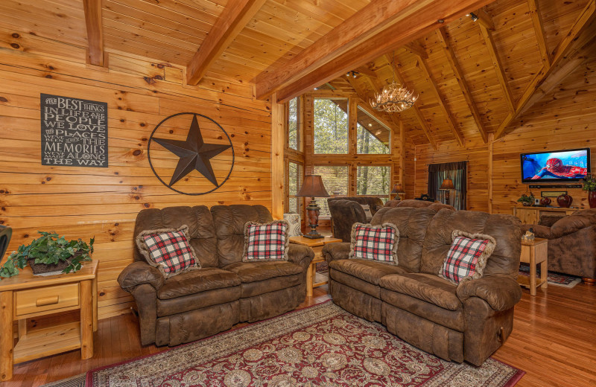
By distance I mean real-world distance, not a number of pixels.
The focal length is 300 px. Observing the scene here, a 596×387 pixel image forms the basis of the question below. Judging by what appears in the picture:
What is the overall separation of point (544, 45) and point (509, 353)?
5348 mm

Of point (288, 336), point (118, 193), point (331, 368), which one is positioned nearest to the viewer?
point (331, 368)

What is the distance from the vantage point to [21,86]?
2.58 m

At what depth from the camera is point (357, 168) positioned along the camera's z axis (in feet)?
29.1

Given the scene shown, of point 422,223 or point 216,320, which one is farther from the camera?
point 422,223

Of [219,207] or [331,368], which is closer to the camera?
[331,368]

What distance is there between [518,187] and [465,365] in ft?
20.6

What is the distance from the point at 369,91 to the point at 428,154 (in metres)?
2.59

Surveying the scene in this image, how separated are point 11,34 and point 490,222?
4.40 m

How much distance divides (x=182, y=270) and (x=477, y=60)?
671cm

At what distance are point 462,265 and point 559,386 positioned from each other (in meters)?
0.89

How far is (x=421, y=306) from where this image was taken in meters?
2.26

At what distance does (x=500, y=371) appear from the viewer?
6.62 ft

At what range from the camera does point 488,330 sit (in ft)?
6.67

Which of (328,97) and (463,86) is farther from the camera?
(328,97)

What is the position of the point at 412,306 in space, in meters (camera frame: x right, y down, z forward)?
(0.89, 0.88, 2.32)

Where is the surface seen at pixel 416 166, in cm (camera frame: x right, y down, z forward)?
(368, -84, 920)

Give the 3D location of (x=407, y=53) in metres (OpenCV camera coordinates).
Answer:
(2.47, -3.18, 6.73)

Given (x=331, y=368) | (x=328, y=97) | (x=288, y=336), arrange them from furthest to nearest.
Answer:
(x=328, y=97) → (x=288, y=336) → (x=331, y=368)

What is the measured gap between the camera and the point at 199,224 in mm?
3150

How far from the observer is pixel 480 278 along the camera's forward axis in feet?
7.23

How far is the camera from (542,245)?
3.59 meters

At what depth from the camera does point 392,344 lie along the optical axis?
237cm
